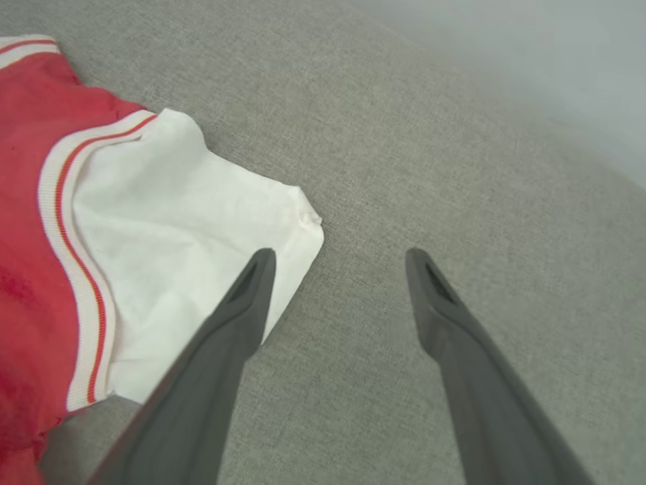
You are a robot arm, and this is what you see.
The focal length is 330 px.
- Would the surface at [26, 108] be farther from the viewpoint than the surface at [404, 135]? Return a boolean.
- false
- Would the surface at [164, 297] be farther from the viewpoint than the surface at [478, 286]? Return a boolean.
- false
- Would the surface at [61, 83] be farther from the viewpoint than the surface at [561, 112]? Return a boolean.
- false
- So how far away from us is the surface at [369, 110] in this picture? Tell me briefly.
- Approximately 207 mm.
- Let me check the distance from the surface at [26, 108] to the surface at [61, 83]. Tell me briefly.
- Around 21 mm.
